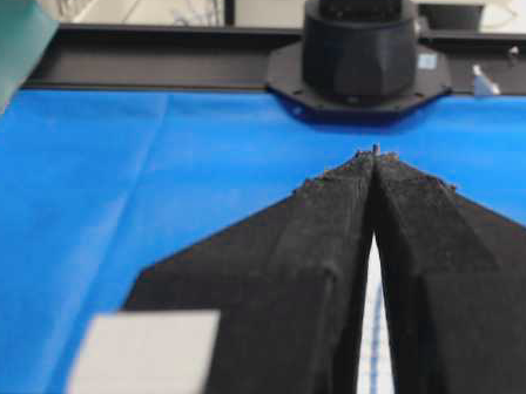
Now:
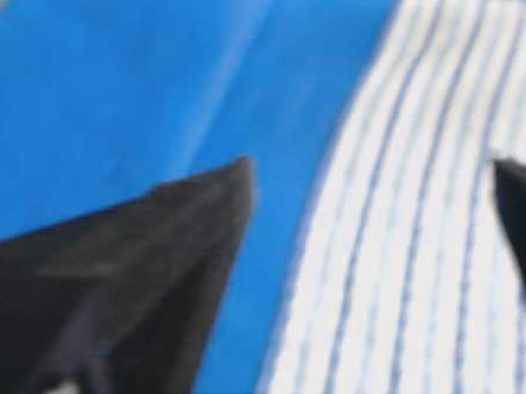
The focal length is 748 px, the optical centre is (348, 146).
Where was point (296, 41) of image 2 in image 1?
[120, 303]
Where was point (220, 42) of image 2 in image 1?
[50, 316]
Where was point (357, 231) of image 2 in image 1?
out of view
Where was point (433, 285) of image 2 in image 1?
out of view
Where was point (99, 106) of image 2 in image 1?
out of view
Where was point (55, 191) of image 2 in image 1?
out of view
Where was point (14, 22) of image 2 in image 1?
out of view
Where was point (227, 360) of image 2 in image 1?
out of view
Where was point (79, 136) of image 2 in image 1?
out of view
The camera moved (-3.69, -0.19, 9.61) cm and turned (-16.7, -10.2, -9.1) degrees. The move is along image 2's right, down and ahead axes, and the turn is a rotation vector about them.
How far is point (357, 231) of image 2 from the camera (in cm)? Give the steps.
Same point in image 1: out of view, so can't triangulate
Estimated depth: about 37.8 cm
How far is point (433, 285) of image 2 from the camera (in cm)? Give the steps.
Same point in image 1: out of view, so can't triangulate
Estimated depth: about 35.7 cm
